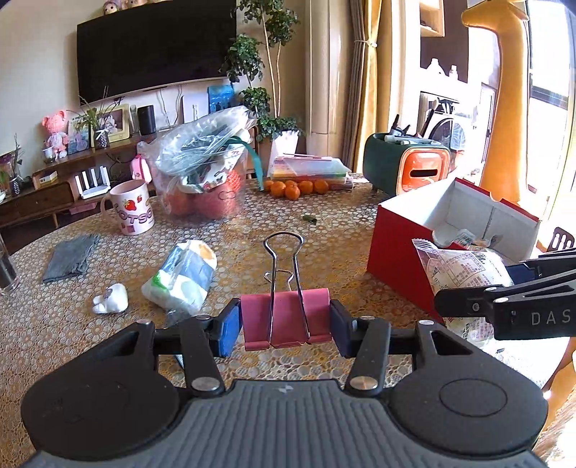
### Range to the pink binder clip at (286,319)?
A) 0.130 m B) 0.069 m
A) 0.130 m

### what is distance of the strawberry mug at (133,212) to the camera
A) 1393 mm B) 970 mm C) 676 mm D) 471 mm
D) 471 mm

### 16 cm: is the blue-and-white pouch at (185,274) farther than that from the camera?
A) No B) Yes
B) Yes

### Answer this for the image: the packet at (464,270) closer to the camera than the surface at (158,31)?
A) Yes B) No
A) Yes

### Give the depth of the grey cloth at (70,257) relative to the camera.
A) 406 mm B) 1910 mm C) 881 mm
A) 406 mm

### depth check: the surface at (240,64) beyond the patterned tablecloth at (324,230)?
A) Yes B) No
A) Yes

